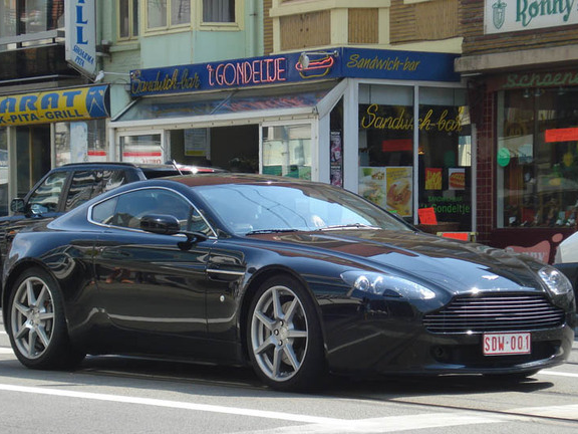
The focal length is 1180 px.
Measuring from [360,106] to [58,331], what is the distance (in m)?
11.4

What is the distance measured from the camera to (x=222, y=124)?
21431 mm

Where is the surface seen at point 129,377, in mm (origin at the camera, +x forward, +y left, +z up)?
(8398, 1129, -1136)

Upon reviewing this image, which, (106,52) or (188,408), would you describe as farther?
(106,52)

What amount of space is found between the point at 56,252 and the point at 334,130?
1097cm

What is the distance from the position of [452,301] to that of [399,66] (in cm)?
1295

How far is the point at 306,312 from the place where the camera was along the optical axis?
23.4ft

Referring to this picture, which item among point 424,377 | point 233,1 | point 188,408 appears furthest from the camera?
point 233,1

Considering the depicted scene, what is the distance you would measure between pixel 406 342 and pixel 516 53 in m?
12.3

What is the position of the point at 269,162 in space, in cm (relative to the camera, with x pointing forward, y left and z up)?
(2075, 34, 96)

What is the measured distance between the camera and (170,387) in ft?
25.4

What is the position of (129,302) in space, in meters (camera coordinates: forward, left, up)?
(8.34, 1.12, -0.60)

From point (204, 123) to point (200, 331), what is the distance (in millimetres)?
14217

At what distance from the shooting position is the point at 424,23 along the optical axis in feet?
66.9

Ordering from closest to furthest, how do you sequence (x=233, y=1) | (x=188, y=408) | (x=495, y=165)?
(x=188, y=408), (x=495, y=165), (x=233, y=1)

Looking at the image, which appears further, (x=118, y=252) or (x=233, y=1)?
(x=233, y=1)

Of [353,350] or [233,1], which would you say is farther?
[233,1]

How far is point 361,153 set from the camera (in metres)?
19.6

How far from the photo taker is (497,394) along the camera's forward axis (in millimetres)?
7206

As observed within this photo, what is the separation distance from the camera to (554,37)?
59.2 ft

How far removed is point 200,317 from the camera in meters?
7.84

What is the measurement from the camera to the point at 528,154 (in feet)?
63.3

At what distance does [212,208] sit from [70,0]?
1698cm
